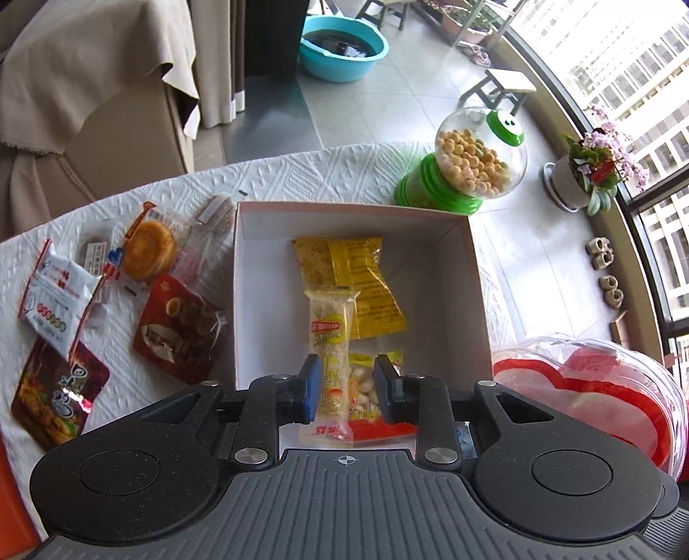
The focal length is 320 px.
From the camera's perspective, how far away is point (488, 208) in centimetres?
113.0

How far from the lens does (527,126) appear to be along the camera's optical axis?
1.385 metres

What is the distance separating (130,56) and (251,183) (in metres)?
0.269

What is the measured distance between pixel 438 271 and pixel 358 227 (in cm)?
10.1

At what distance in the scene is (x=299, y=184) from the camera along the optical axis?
31.3 centimetres

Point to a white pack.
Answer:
(56, 302)

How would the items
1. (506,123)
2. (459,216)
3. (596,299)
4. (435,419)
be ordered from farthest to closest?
(596,299) → (459,216) → (506,123) → (435,419)

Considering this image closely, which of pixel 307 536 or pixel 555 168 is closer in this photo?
pixel 307 536

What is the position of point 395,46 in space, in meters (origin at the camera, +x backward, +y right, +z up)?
(-1.293, 0.256, 1.216)

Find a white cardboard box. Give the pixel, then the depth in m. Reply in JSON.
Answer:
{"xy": [352, 209], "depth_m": 0.250}

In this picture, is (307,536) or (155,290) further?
(155,290)

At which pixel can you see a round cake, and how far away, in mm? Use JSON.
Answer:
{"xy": [148, 249], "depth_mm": 239}

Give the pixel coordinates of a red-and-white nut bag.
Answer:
(366, 384)

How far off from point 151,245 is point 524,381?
337 millimetres

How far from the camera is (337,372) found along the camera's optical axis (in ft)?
0.786

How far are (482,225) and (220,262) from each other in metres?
1.042

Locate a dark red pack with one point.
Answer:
(56,396)

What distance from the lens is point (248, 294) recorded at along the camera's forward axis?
271mm

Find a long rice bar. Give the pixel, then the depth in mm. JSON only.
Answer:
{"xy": [329, 335], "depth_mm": 241}

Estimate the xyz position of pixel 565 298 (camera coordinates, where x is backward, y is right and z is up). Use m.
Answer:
(-1.130, 0.927, -0.056)

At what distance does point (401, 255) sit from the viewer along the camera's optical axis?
31.7 centimetres

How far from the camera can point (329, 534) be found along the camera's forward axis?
0.138 feet

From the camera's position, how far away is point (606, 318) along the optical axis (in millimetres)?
1188
